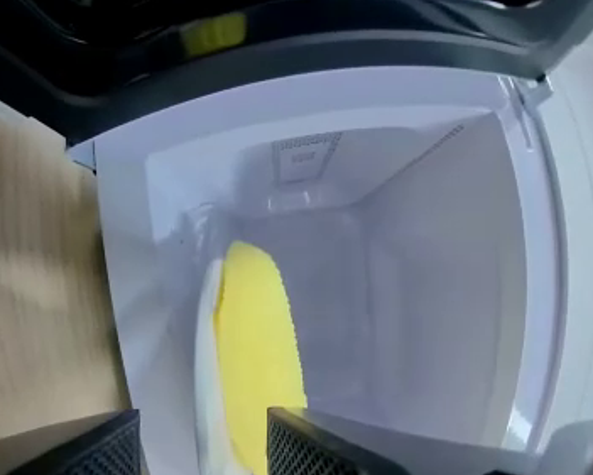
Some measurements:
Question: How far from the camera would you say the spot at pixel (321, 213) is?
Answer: 354mm

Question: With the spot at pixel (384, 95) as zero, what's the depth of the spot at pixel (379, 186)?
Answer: 185mm

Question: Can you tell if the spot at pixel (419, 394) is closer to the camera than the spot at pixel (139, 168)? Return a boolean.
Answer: false

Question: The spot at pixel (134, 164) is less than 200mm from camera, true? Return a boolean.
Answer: true

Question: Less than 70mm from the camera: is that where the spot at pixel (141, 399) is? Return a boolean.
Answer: false

